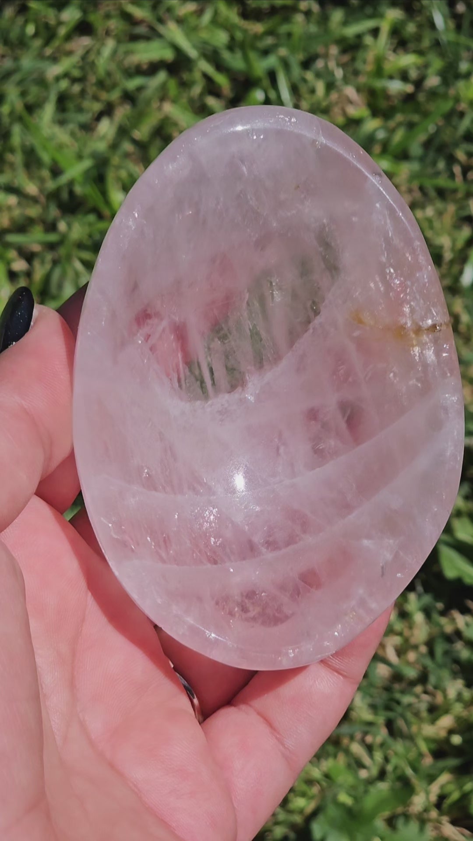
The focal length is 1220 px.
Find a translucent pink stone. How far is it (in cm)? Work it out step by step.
Location: (268, 389)
Edge pixels: (263, 107), (268, 667)
Apparent size = sqrt((268 - 263)^2 + (667 - 107)^2) = 560 px
Actual size ≈ 10.2 cm
Depth = focal length * actual size / apparent size = 1220 * 10.2 / 560 = 22.2 cm
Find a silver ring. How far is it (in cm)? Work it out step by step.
Location: (187, 689)
Edge pixels: (153, 622), (203, 720)
Apparent size = sqrt((203 - 153)^2 + (720 - 622)^2) = 110 px
Actual size ≈ 2.1 cm
Depth = focal length * actual size / apparent size = 1220 * 2.1 / 110 = 23.3 cm
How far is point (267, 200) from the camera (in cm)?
21.9
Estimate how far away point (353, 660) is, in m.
0.233
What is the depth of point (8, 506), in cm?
19.6
